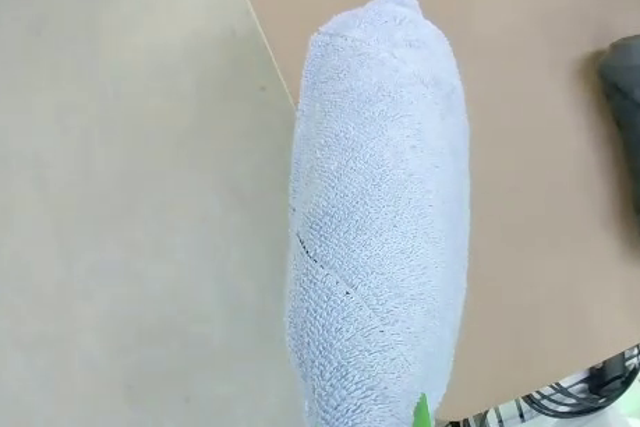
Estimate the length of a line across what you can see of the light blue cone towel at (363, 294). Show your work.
Physical size ~ 5.5 cm
Edge pixels: (288, 292), (465, 298)
Size in the image = sqrt((465 - 288)**2 + (298 - 292)**2) = 177 px
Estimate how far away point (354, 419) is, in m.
0.123
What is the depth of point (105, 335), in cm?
141.5
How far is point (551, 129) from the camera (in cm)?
41.7
